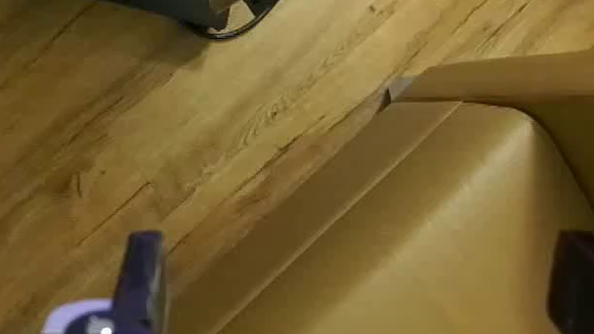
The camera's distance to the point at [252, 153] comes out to 4.3ft.
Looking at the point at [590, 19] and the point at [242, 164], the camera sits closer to the point at [242, 164].
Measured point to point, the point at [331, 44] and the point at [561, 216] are 2.0ft apart.
